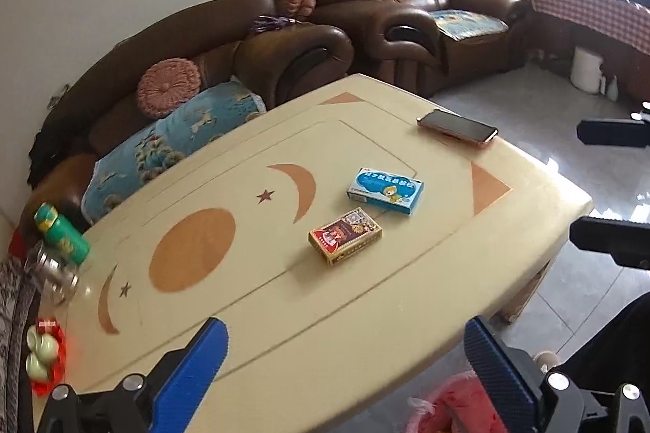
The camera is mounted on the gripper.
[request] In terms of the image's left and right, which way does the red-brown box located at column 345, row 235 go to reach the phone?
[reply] Right.
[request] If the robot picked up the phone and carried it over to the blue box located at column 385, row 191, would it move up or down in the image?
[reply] Down.
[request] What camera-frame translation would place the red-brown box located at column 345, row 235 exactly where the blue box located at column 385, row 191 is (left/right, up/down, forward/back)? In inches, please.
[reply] Right: 3 inches, then up: 3 inches, then forward: 2 inches.
